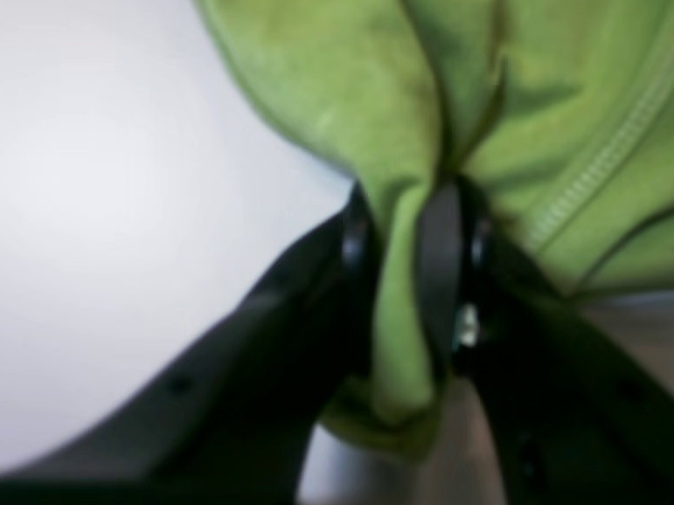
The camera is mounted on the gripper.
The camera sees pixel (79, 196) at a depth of 4.9 inches.
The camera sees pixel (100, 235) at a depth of 4.9 inches.
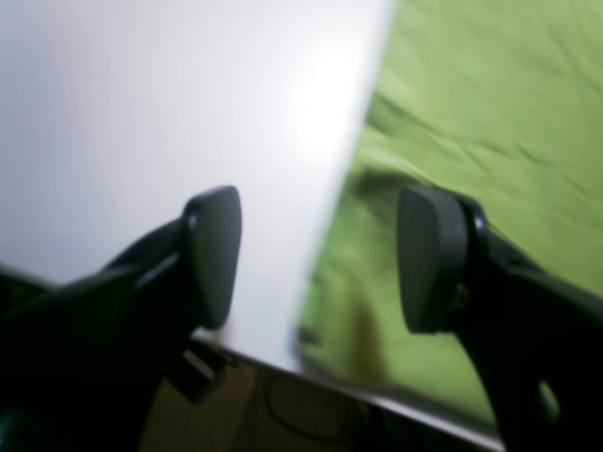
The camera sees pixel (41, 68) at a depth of 7.3 inches.
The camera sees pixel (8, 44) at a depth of 7.4 inches.
